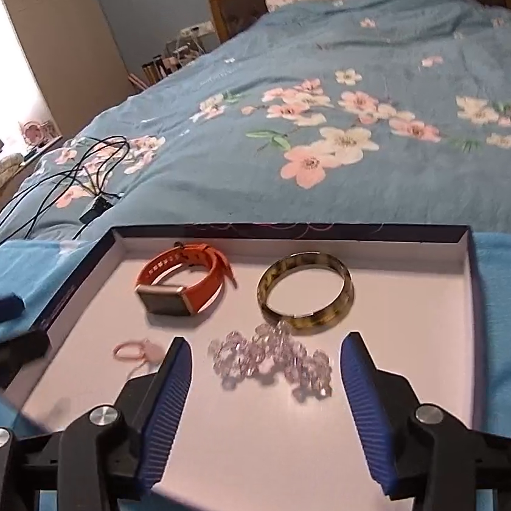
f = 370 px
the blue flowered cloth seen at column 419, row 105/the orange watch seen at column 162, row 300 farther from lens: blue flowered cloth
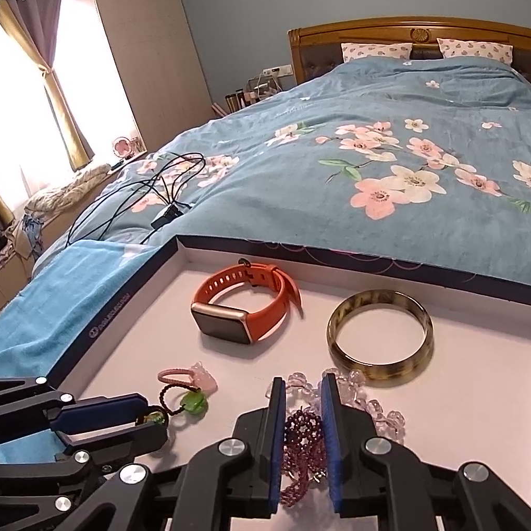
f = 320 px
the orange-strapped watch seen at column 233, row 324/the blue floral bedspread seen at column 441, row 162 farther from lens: blue floral bedspread
